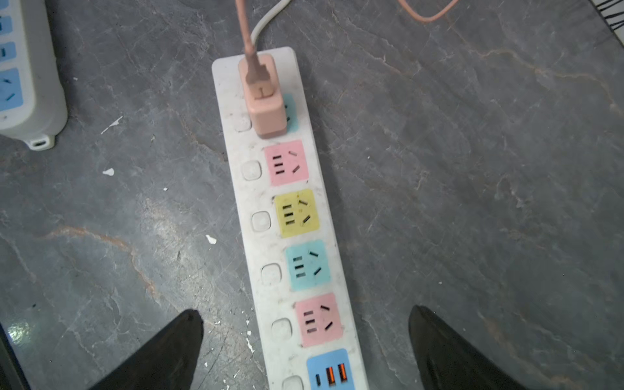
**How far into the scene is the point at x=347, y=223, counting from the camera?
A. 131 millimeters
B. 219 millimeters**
B

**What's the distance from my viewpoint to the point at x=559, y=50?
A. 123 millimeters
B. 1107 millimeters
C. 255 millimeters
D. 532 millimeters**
C

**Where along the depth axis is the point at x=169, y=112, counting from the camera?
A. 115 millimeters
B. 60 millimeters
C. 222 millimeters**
C

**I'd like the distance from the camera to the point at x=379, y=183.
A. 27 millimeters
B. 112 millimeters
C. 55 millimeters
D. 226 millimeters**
D

